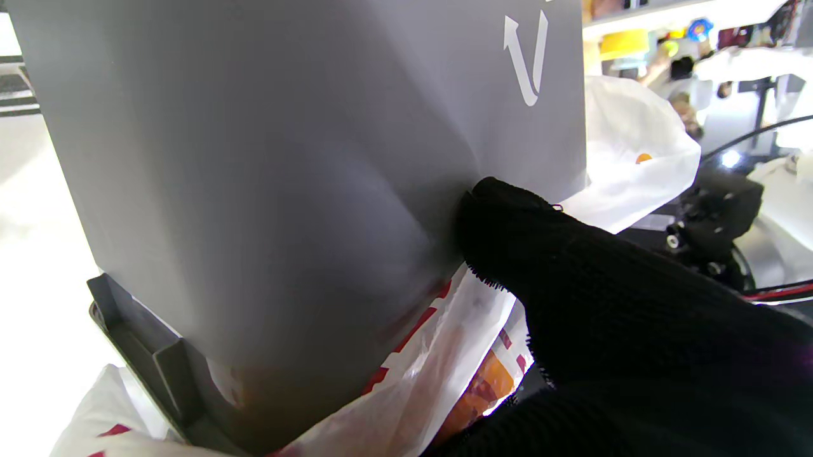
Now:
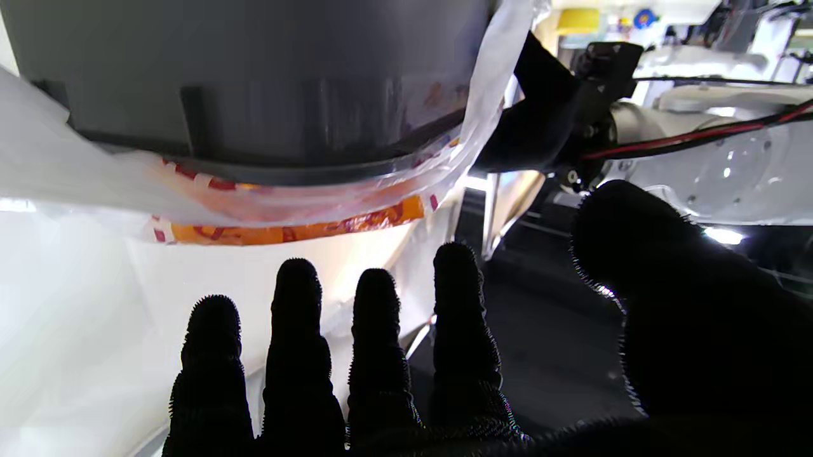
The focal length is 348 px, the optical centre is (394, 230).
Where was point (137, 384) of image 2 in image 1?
out of view
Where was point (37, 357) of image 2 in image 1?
out of view
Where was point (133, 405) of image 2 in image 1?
out of view
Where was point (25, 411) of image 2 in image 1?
out of view
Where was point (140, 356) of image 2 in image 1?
out of view
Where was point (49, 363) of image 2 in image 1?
out of view
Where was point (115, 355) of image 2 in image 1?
out of view
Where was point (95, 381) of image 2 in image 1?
out of view
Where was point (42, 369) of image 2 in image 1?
out of view
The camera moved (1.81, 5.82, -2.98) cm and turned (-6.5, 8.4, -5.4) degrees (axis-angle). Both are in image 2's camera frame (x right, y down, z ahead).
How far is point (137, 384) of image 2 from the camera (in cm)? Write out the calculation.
Match in image 1: out of view, so can't triangulate
Estimated depth ~ 41.2 cm
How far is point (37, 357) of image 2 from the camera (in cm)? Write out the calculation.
Match in image 1: out of view, so can't triangulate
Estimated depth ~ 31.9 cm
